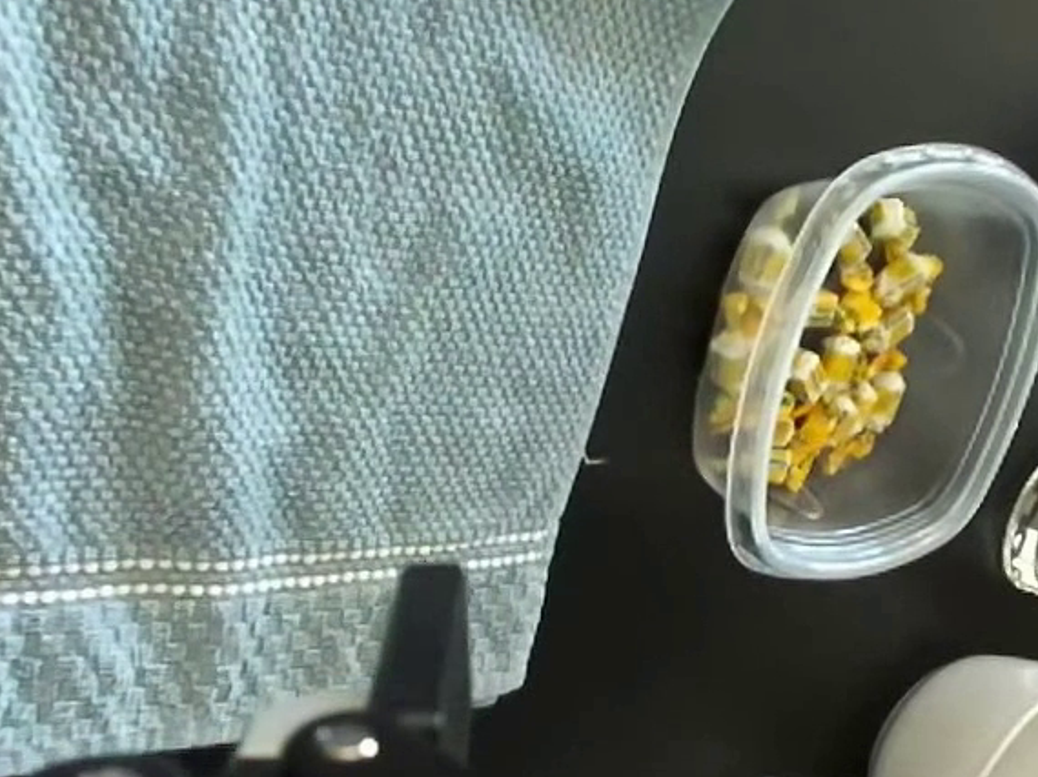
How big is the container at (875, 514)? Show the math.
Real size ≈ 16.6 cm
Edges: (824, 577), (922, 144)
Size in pixels = sqrt((922 - 824)^2 + (577 - 144)^2) = 444 px
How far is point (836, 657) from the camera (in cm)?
64.9
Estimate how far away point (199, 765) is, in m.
0.428
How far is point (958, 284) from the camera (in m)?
0.569
